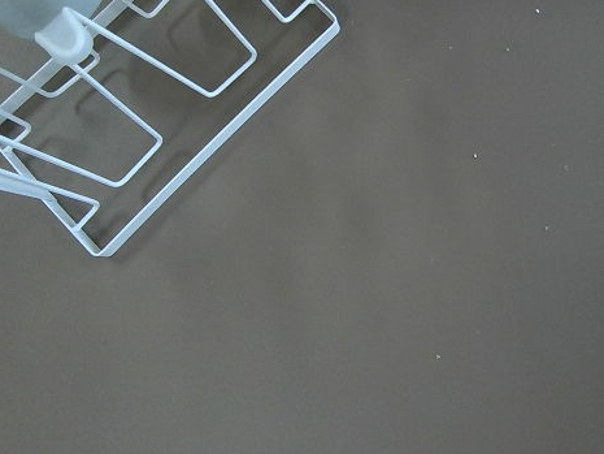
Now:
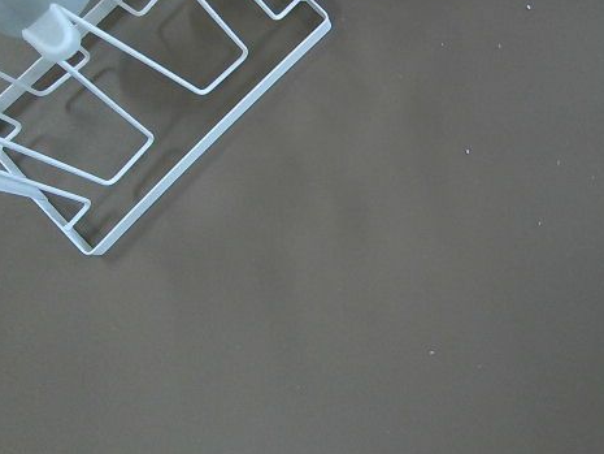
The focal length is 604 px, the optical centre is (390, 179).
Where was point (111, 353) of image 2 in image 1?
[118, 354]
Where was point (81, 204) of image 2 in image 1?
[89, 206]
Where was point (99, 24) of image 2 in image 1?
[109, 25]
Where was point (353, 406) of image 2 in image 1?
[361, 409]
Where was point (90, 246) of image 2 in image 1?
[98, 247]
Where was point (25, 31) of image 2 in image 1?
[37, 34]
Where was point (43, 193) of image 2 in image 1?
[52, 194]
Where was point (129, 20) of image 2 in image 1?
[138, 21]
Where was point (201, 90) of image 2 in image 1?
[210, 92]
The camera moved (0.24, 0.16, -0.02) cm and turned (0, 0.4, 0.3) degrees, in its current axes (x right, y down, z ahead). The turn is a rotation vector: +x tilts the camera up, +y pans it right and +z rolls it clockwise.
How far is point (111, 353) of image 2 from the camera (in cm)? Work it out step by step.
Match in image 1: (118, 354)
Lens distortion: small
Corrected for the turn = (118, 354) rotated by (0, -0.4, -0.3) degrees = (114, 356)
Parallax in x = 114 − 111 = 3 px, too small to triangulate
Depth ≈ 39.6 cm
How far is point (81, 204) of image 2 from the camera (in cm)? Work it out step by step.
Match in image 1: (89, 206)
Lens distortion: small
Corrected for the turn = (89, 206) rotated by (0, -0.4, -0.3) degrees = (84, 208)
Parallax in y = 208 − 204 = 4 px, too small to triangulate
Depth ≈ 41.4 cm
